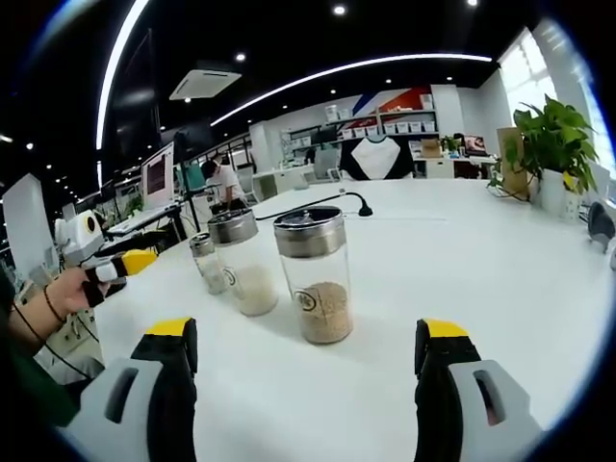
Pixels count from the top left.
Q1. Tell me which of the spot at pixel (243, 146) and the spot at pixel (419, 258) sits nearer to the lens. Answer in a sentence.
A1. Between the spot at pixel (243, 146) and the spot at pixel (419, 258), the one more in the foreground is the spot at pixel (419, 258).

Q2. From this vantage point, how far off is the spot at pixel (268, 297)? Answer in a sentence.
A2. The picture puts the spot at pixel (268, 297) at a depth of 23 centimetres.

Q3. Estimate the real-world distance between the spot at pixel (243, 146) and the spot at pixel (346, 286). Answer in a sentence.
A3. As the crow flies, the spot at pixel (243, 146) to the spot at pixel (346, 286) is 638 centimetres.

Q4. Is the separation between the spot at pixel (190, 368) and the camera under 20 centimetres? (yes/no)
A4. yes

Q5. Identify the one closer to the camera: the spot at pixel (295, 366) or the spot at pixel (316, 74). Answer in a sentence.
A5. Measured from the camera, the closer of the spot at pixel (295, 366) and the spot at pixel (316, 74) is the spot at pixel (295, 366).

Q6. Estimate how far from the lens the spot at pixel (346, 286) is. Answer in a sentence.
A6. The range from the camera to the spot at pixel (346, 286) is 16 centimetres.

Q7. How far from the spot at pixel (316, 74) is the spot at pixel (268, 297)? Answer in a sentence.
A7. The actual distance between the spot at pixel (268, 297) and the spot at pixel (316, 74) is close to 406 centimetres.

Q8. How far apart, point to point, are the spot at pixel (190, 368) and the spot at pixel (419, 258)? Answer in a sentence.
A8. From the spot at pixel (190, 368) to the spot at pixel (419, 258) it is 31 centimetres.

